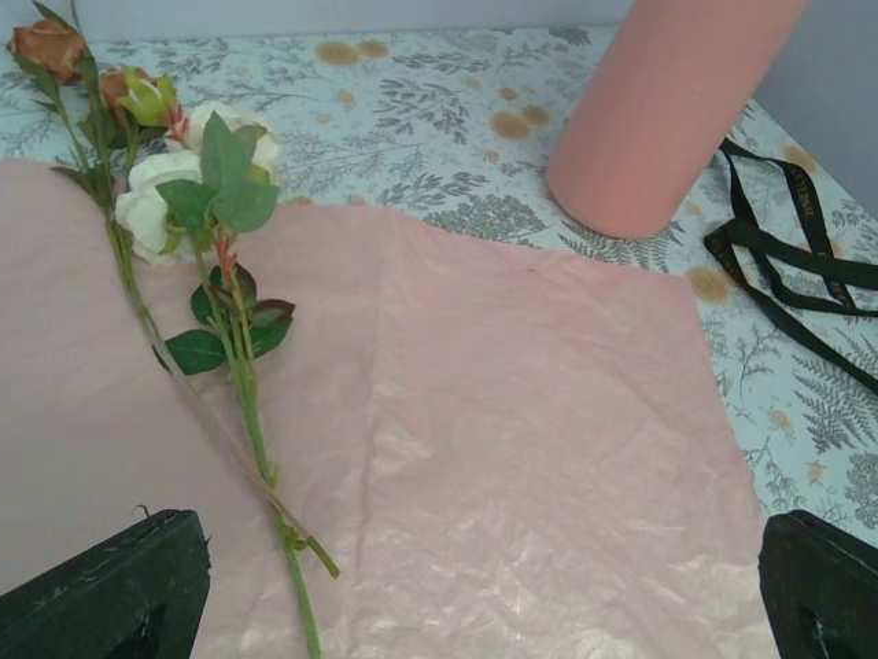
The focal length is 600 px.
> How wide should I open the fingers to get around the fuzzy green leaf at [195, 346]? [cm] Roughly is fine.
3
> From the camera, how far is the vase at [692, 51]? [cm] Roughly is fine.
38
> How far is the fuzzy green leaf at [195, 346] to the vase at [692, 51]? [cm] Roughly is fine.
37
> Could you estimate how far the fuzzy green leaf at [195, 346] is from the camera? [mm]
355
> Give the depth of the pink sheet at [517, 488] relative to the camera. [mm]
366
